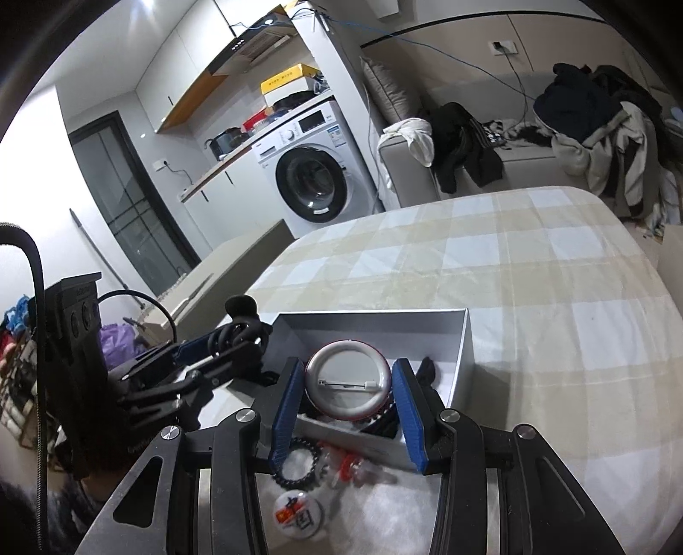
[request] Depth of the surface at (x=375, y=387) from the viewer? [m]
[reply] Approximately 0.116 m.
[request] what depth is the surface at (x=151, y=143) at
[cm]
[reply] Approximately 164.2 cm.
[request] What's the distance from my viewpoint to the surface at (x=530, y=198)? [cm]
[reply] Approximately 35.2 cm.
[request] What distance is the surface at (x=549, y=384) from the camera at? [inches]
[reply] Approximately 5.9 in.
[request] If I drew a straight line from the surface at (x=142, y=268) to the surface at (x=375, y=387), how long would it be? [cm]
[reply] Approximately 247.2 cm.
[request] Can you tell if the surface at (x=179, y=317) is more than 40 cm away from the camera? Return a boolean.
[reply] True
